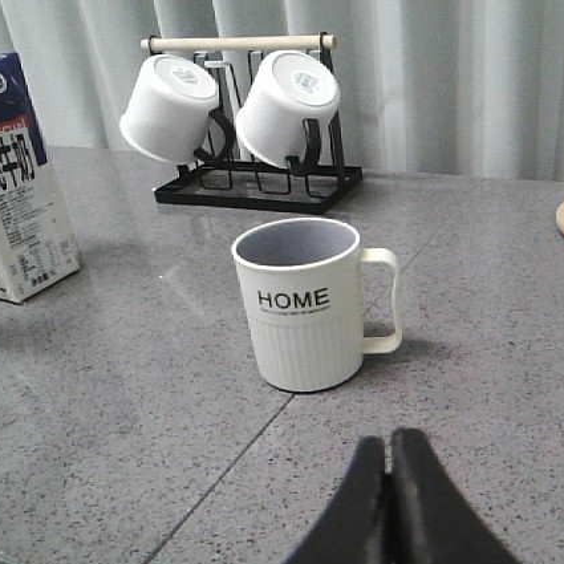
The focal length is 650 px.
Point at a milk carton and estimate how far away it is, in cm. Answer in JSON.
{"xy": [17, 244], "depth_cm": 56.5}
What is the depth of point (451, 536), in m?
0.079
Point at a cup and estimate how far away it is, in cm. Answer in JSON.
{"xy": [321, 297], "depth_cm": 40.4}
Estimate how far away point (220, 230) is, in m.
0.700
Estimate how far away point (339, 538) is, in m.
0.080
